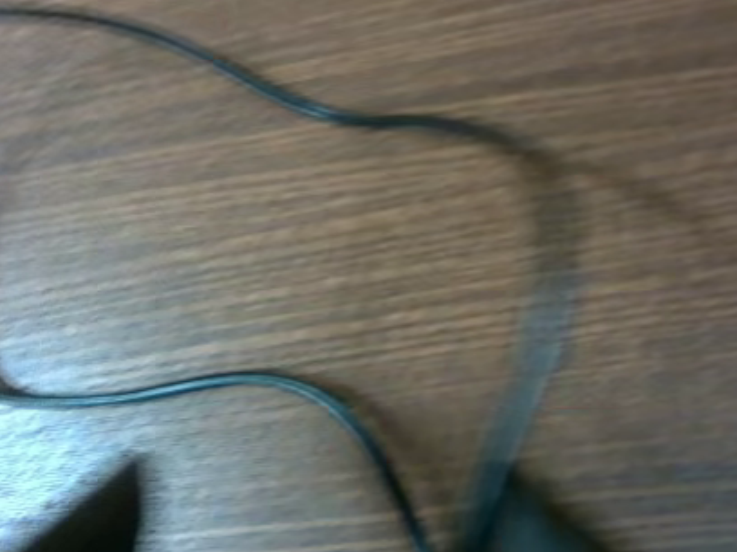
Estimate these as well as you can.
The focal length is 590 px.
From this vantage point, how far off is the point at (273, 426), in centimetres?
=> Depth: 14.1 centimetres.
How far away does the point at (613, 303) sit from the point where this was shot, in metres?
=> Somewhere near 0.138 metres.
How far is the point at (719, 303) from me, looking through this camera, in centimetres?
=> 13.5 centimetres.
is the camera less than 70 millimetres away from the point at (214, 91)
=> No
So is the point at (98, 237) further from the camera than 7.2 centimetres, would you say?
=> Yes
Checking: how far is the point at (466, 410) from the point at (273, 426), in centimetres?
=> It comes to 4.6 centimetres.
